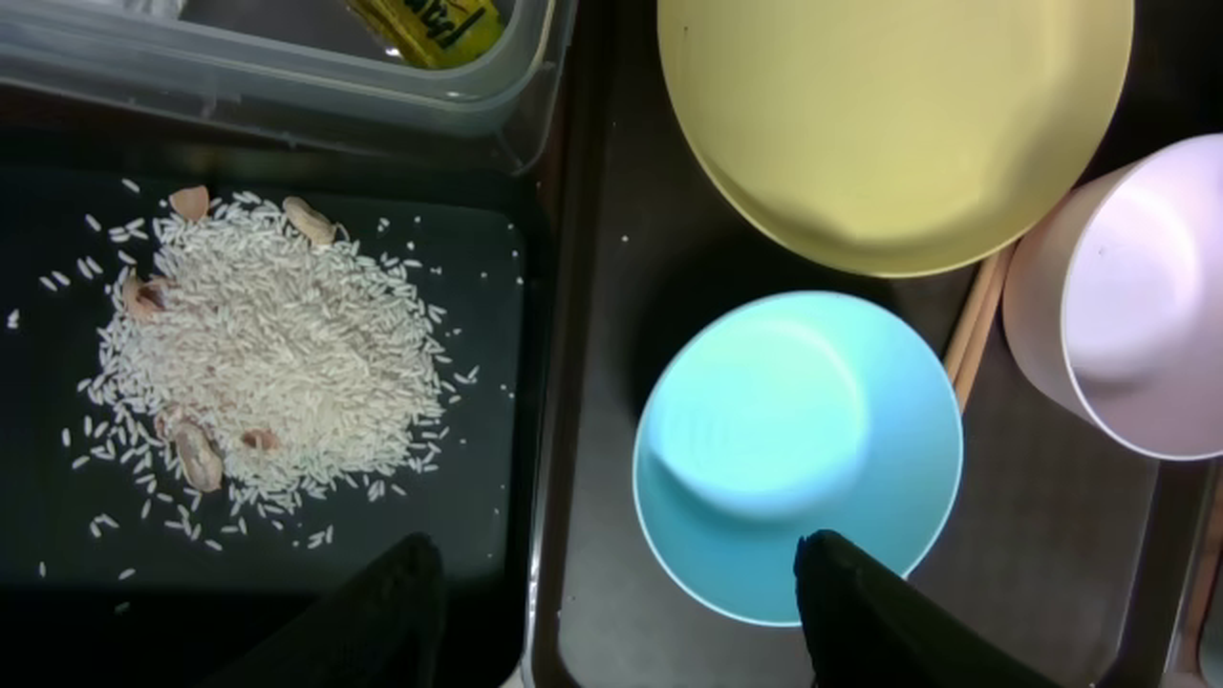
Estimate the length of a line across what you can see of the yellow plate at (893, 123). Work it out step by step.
Actual size ≈ 16.0 cm
Opposite edges: (688, 138), (1099, 138)
Size in pixels = 1099 − 688 = 411 px
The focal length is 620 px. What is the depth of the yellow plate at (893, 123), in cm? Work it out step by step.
Depth = focal length × actual size ÷ size in pixels = 620 × 16.0 ÷ 411 = 24.1 cm
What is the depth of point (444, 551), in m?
0.250
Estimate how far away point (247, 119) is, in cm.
21.2
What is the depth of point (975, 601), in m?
0.282
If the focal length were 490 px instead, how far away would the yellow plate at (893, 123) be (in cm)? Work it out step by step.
Depth = focal length × actual size ÷ size in pixels = 490 × 16.0 ÷ 411 = 19.1 cm
